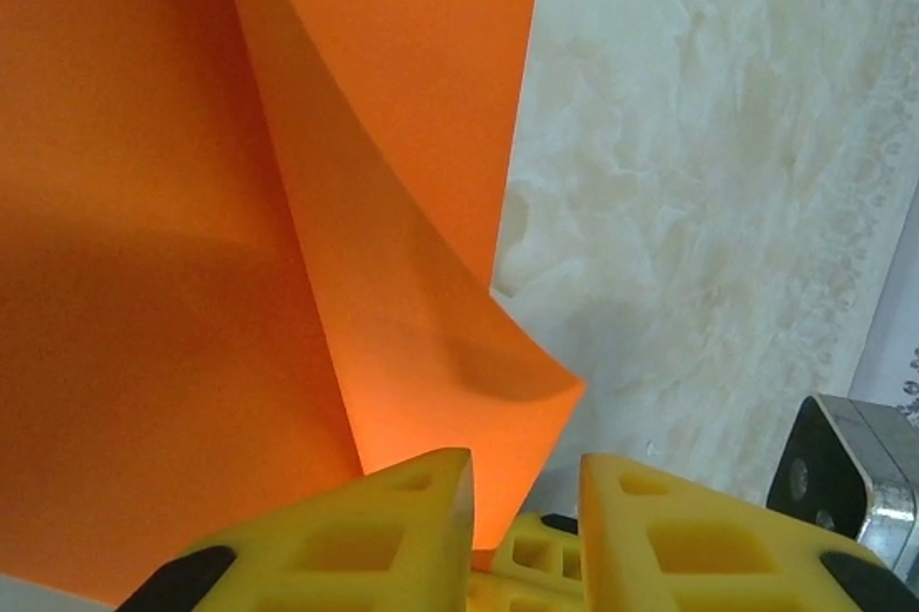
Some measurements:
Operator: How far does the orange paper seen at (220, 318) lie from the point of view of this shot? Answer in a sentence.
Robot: The orange paper seen at (220, 318) lies at roughly 0.107m from the camera.
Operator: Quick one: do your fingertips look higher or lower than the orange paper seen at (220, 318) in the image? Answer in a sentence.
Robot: The fingertips are lower in the image.
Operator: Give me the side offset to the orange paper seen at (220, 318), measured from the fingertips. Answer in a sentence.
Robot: For the fingers to line up with the orange paper seen at (220, 318), the hand should shift 0.050m to the left.
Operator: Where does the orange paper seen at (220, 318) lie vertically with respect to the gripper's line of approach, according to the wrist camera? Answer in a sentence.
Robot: The TCP, moving up or down in the tool frame to center on the orange paper seen at (220, 318), needs to go 0.014m up.
